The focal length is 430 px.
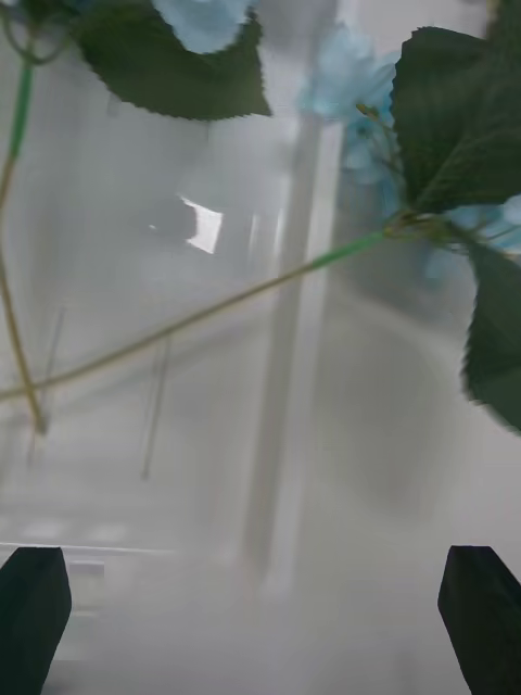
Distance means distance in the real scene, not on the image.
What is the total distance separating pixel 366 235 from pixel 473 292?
87 millimetres

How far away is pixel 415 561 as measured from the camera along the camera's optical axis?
24.7 centimetres

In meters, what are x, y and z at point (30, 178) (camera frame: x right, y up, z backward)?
(-0.111, 0.083, -0.205)

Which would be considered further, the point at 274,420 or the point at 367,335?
the point at 367,335

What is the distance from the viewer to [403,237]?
271 mm

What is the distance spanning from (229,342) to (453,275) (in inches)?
6.34

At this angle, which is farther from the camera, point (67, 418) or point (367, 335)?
point (367, 335)

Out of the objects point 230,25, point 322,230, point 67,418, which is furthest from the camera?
point 322,230

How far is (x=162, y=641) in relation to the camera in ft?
0.665

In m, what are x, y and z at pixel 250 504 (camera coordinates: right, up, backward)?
(-0.004, -0.081, -0.219)

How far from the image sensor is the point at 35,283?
7.89 inches

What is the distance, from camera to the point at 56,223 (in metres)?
0.207

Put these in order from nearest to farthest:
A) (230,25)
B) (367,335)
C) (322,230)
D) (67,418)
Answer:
(230,25) < (67,418) < (322,230) < (367,335)

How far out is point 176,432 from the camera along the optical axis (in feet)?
0.699

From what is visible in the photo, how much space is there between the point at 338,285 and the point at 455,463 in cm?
13.3

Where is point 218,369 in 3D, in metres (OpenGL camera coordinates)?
(-0.021, -0.011, -0.223)

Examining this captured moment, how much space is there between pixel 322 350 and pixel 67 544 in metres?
0.161

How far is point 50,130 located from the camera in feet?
0.691

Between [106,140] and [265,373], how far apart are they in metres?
0.146

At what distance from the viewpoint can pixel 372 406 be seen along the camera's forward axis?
0.252m

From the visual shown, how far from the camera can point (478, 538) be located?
0.859 ft

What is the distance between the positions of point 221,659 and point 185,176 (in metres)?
0.250

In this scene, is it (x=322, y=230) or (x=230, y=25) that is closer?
(x=230, y=25)
